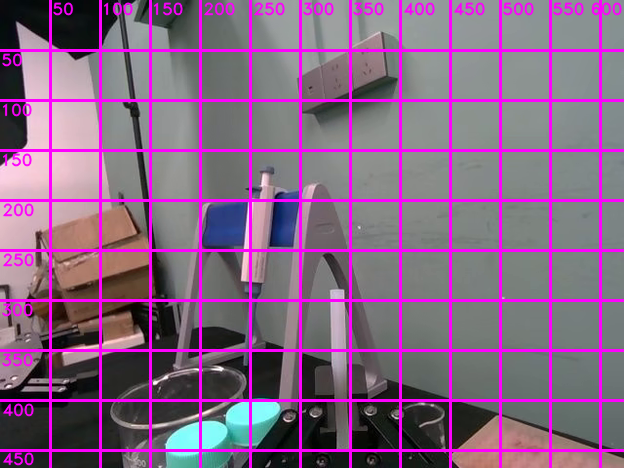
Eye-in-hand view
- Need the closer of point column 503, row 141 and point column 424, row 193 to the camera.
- Point column 503, row 141
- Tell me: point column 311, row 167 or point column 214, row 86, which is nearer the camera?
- Point column 311, row 167
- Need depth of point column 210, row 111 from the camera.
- 53.0 inches
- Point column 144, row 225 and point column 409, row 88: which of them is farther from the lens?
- Point column 144, row 225
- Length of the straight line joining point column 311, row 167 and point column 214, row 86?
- 22.2 inches
